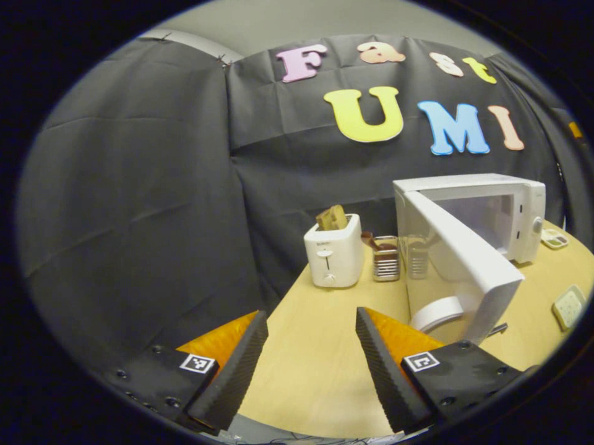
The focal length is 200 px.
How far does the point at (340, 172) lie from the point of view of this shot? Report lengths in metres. 0.777 m
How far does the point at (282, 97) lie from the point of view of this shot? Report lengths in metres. 0.771 m
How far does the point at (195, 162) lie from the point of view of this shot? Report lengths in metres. 0.662 m
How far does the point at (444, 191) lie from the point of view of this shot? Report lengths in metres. 0.339 m
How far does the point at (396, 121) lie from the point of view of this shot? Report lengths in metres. 0.684 m
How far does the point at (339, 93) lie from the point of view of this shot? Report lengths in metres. 0.717 m
